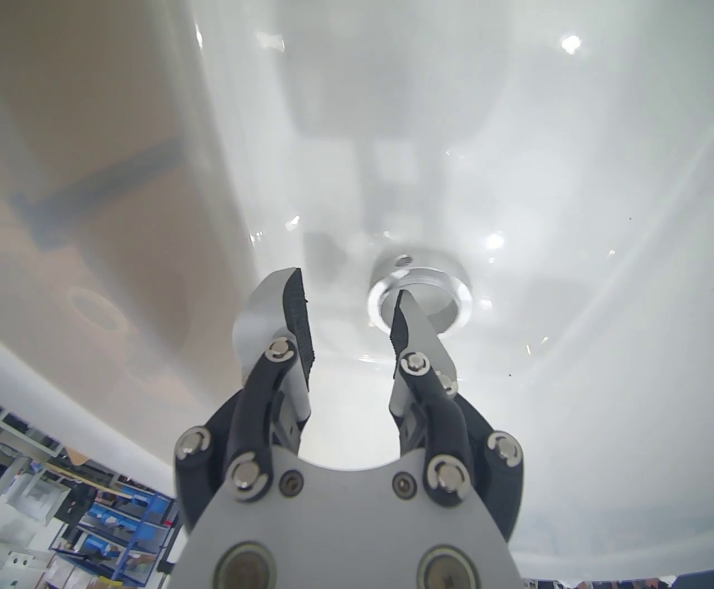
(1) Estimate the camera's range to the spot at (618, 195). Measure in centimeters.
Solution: approx. 9.2 centimeters
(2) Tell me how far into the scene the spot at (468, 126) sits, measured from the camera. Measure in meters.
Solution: approx. 0.088 meters
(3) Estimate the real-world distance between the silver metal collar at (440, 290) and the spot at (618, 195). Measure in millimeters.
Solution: approx. 76 millimeters
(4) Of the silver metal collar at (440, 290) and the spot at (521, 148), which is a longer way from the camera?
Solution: the silver metal collar at (440, 290)
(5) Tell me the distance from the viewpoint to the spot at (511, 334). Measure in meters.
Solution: approx. 0.148 meters
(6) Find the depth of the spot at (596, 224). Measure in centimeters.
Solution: approx. 10.0 centimeters
